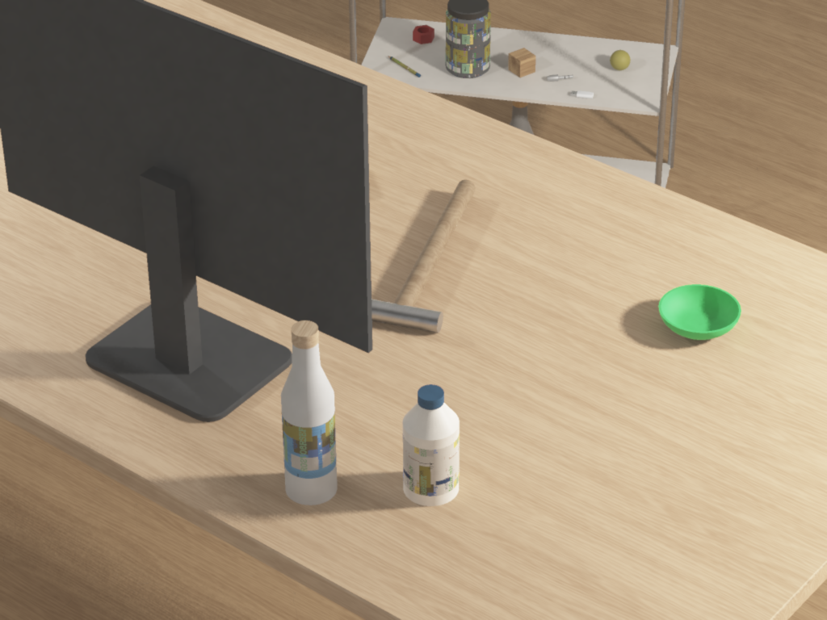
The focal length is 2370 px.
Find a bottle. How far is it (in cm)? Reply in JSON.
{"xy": [430, 449], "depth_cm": 267.1}
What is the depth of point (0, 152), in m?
3.336
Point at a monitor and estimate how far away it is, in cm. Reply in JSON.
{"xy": [193, 183], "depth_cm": 276.3}
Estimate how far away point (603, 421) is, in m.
2.843
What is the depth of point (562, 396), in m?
2.882
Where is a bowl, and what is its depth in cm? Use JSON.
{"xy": [699, 311], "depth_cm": 301.5}
